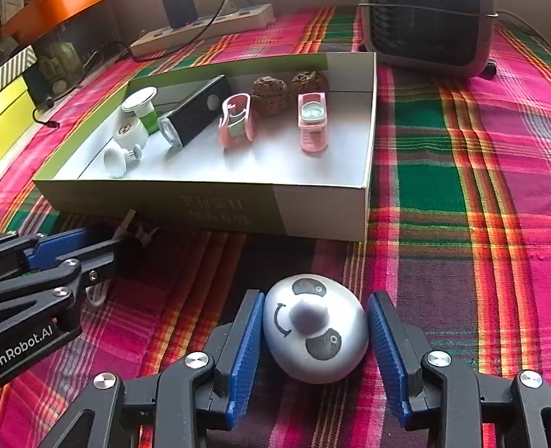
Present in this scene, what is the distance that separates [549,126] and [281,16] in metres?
0.436

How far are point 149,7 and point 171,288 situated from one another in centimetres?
63.8

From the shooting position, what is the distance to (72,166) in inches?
9.00

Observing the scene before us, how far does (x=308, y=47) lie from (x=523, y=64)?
250 mm

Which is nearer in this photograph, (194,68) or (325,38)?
(194,68)

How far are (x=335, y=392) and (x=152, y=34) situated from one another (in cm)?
61.1

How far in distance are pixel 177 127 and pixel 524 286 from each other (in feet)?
0.766

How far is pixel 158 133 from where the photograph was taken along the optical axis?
0.250m

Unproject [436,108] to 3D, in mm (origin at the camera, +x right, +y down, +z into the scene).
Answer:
(116, -85, 201)

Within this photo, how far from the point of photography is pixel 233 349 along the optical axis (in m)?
0.086

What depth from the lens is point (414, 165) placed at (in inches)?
6.65

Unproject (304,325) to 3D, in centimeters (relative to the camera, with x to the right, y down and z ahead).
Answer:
(0.9, 3.4, 10.4)

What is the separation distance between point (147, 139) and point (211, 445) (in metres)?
0.226

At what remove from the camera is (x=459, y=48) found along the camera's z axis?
195mm

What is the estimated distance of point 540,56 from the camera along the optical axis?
9.97 inches

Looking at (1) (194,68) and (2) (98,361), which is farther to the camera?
(1) (194,68)

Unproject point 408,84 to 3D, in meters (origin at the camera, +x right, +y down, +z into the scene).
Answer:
(0.107, -0.116, 0.228)

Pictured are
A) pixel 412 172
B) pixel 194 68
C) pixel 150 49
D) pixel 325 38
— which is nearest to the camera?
pixel 412 172

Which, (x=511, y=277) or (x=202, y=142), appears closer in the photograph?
(x=511, y=277)

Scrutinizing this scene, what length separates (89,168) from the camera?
0.797 ft

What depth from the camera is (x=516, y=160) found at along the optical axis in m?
0.154

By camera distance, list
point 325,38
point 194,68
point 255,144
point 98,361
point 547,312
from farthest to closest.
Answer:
point 325,38
point 194,68
point 255,144
point 98,361
point 547,312

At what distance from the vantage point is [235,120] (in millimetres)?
214
